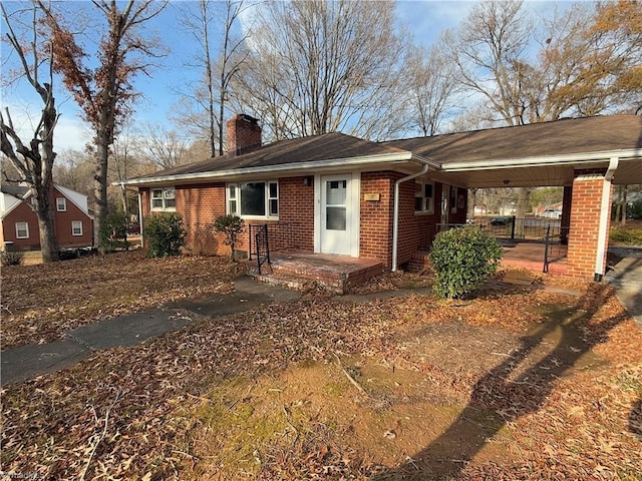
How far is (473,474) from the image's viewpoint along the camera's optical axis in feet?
6.10

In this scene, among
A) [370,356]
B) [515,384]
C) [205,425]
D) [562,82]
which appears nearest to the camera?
[205,425]

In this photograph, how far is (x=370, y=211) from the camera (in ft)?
23.8

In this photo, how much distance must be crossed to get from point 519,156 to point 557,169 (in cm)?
171

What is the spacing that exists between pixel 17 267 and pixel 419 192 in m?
12.0

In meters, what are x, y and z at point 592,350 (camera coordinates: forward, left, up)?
(3.50, -3.00, -1.21)

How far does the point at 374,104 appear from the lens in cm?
2075

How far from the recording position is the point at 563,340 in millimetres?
3770

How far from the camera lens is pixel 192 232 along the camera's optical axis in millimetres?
11203

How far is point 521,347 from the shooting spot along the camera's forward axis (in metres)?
3.54

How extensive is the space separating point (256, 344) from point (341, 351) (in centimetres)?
99

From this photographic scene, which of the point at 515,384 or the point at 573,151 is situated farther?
the point at 573,151

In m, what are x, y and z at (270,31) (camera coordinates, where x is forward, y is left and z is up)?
(18.72, 3.00, 12.37)

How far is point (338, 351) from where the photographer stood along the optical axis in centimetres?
346

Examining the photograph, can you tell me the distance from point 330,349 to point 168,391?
5.35ft

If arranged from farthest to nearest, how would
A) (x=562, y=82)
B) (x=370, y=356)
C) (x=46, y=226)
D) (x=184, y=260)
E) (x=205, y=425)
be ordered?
1. (x=562, y=82)
2. (x=46, y=226)
3. (x=184, y=260)
4. (x=370, y=356)
5. (x=205, y=425)

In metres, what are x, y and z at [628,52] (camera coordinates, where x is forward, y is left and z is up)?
(16.77, -16.29, 9.96)

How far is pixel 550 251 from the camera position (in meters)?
8.73

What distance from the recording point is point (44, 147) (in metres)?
11.0

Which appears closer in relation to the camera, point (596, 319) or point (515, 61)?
point (596, 319)

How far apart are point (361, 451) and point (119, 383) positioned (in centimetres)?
221

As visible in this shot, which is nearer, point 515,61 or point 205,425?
point 205,425

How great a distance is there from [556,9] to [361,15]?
39.8 feet
